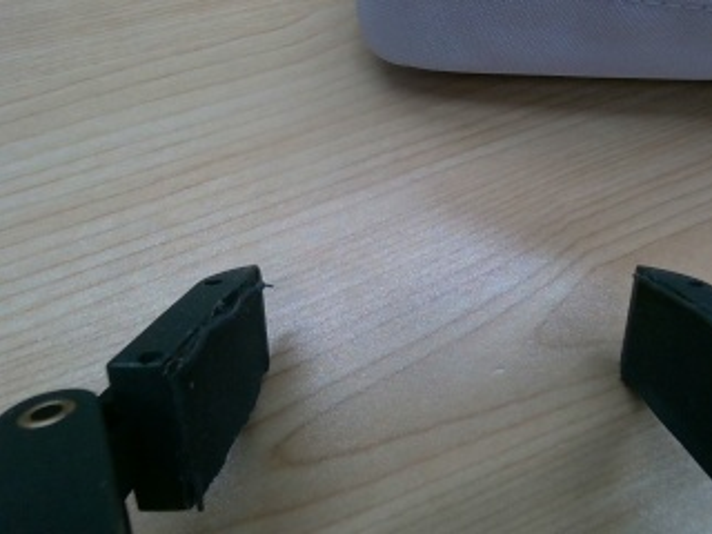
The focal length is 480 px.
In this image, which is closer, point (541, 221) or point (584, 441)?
point (584, 441)

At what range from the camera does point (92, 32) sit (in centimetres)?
16.5

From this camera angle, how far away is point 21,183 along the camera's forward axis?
0.135m

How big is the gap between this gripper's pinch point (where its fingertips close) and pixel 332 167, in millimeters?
46

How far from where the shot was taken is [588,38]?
112mm

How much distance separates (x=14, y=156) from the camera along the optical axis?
0.458 ft

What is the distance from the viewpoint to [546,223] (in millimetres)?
116

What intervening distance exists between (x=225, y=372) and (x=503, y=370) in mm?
57

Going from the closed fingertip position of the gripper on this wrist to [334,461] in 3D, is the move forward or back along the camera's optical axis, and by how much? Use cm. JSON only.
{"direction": "back", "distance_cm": 1.8}

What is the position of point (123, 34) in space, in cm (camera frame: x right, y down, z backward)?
(-7.5, -7.5, -16.3)

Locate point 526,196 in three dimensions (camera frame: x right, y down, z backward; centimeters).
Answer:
(4.4, -1.8, -12.1)

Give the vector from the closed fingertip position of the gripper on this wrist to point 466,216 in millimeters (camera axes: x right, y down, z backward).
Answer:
(8, -20, -7)

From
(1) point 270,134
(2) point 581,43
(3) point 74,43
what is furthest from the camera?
(3) point 74,43

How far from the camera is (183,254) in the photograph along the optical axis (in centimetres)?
12.0

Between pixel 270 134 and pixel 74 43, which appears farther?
pixel 74 43

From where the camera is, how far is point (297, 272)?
0.377ft

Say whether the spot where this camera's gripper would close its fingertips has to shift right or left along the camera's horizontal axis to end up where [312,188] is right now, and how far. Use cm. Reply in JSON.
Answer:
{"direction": "left", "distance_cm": 3.1}

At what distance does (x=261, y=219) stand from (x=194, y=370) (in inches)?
2.44

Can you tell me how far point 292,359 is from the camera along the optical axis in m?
0.105

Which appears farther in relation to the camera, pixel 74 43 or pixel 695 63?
pixel 74 43

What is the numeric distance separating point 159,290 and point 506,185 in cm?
8.9

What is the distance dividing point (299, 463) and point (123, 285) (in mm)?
59

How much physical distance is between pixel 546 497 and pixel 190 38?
0.164 metres

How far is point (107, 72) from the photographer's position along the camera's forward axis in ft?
0.507

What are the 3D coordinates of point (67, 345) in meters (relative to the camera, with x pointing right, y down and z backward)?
(-0.062, 0.017, -0.111)

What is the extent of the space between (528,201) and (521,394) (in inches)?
1.98

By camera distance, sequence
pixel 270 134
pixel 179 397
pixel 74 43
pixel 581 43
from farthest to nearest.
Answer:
pixel 74 43, pixel 270 134, pixel 581 43, pixel 179 397
